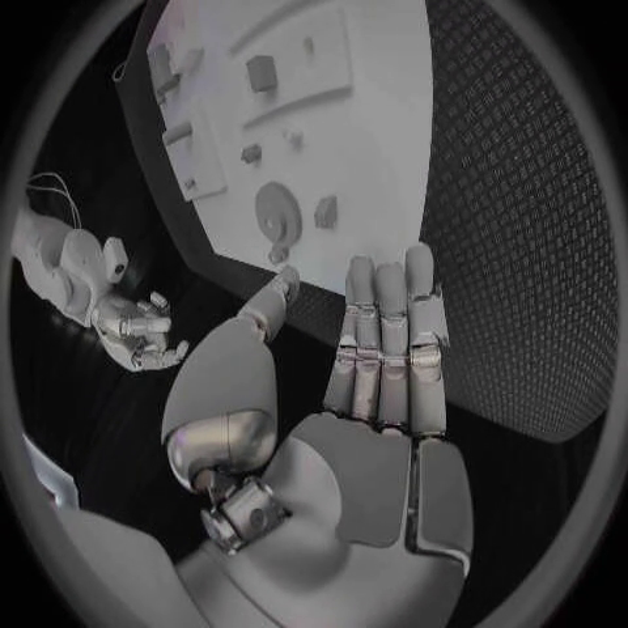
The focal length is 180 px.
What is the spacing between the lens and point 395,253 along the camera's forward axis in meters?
0.14

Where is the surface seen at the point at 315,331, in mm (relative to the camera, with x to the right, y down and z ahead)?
(-2, 24, 309)

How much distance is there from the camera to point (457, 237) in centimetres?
10.4

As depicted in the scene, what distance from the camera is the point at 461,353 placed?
0.16 meters

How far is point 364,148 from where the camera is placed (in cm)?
10.2

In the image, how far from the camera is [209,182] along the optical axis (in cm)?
19.0

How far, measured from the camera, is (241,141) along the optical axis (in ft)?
0.47

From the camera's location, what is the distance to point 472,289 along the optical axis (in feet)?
0.38

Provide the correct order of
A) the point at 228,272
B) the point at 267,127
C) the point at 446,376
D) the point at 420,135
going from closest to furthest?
the point at 420,135, the point at 267,127, the point at 446,376, the point at 228,272

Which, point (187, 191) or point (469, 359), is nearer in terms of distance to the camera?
point (469, 359)

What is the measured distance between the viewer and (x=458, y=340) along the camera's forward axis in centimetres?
15.3

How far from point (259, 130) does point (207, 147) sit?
0.09 m

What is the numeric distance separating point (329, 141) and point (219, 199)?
0.19 meters

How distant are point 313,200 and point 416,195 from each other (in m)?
0.09

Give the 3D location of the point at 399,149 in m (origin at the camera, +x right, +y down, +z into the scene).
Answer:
(0.055, -0.088, 0.091)

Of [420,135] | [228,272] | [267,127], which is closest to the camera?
[420,135]

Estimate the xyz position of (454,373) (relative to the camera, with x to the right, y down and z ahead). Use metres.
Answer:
(0.176, 0.061, 0.181)

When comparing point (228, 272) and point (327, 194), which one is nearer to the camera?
point (327, 194)

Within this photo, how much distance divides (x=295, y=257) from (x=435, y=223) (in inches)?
6.12

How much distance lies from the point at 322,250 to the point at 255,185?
0.322 feet

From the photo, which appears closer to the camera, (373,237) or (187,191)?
(373,237)

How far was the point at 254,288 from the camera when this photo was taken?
34.5 centimetres

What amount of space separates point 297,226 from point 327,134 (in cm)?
7.9
